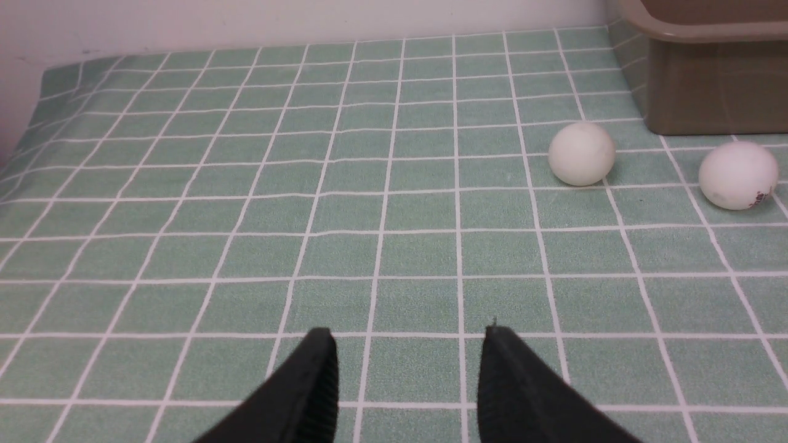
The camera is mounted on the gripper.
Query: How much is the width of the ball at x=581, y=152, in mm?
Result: 40 millimetres
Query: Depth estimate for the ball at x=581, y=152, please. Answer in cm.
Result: 34.7 centimetres
